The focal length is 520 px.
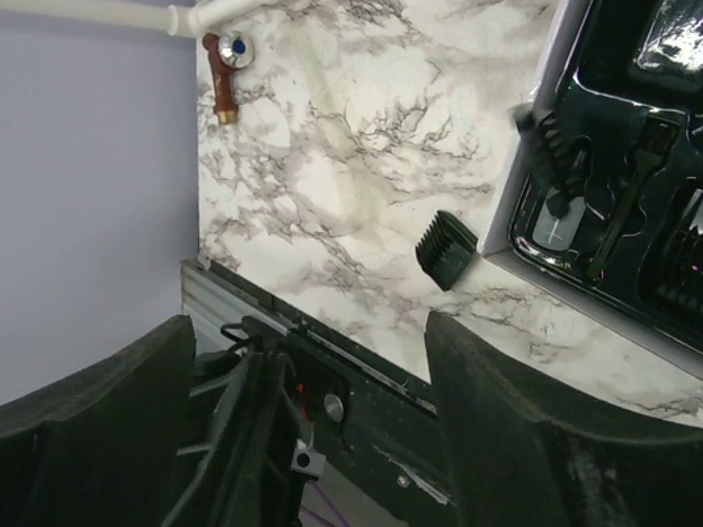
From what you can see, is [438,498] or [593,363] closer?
[593,363]

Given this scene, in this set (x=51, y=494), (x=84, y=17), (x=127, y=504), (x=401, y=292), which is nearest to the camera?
(x=51, y=494)

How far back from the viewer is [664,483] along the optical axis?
0.050m

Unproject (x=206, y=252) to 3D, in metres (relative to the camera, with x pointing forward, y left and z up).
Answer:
(0.719, 0.205, 0.016)

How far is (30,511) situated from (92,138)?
0.682 metres

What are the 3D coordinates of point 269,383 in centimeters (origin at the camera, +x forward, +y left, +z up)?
(15.8, 2.5, -3.7)

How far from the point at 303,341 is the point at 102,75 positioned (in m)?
0.425

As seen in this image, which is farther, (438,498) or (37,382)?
(37,382)

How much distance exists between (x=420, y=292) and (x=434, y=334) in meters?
0.298

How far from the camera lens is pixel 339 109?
46.9cm

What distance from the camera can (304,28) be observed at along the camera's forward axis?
0.486 m

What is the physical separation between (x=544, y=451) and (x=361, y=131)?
1.339 feet

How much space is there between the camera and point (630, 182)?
24.8 cm

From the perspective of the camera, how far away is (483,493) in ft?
0.319

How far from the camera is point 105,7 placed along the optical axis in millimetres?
529

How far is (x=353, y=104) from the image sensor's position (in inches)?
17.84

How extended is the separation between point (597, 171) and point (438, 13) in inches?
7.36

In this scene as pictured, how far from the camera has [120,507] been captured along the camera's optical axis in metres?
0.093

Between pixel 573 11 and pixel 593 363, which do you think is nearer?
pixel 573 11

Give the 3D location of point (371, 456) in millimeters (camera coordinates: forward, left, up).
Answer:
(509, -20, -190)

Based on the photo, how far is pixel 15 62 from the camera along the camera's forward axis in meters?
0.571

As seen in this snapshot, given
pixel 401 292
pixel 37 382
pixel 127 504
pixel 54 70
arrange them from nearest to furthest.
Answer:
1. pixel 127 504
2. pixel 401 292
3. pixel 54 70
4. pixel 37 382

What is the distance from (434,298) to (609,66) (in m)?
0.214
